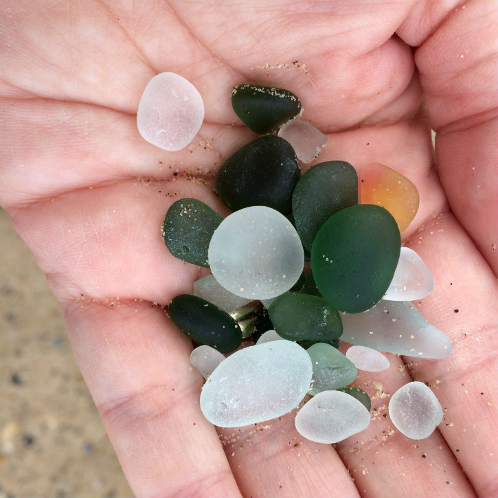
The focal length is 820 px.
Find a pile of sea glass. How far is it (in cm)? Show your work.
Pixel: (294, 273)
Endpoints: (170, 73), (365, 427)
Size in pixels = √((365 - 170)² + (427 - 73)²) = 404 px
Real size ≈ 7.3 cm
Distance from the camera = focal length × real size / size in pixels = 820 × 7.3 / 404 = 14.8 cm
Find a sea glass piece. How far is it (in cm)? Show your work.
Pixel: (257, 385)
Endpoints: (202, 411), (309, 358)
Size in pixels = √((309 - 202)² + (411 - 358)²) = 119 px
Real size ≈ 2.1 cm
Distance from the camera = focal length × real size / size in pixels = 820 × 2.1 / 119 = 14.5 cm
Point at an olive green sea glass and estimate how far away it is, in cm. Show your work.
Pixel: (355, 256)
Endpoints: (340, 310), (371, 205)
Size in pixels = √((371 - 340)² + (310 - 205)²) = 109 px
Real size ≈ 1.9 cm
Distance from the camera = focal length × real size / size in pixels = 820 × 1.9 / 109 = 14.3 cm
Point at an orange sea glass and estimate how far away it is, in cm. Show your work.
Pixel: (389, 192)
Endpoints: (362, 168), (414, 215)
Size in pixels = √((414 - 362)² + (215 - 168)²) = 70 px
Real size ≈ 1.3 cm
Distance from the camera = focal length × real size / size in pixels = 820 × 1.3 / 70 = 15.2 cm
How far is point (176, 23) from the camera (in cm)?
15.3
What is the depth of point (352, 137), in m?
0.164
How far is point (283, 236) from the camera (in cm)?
14.3
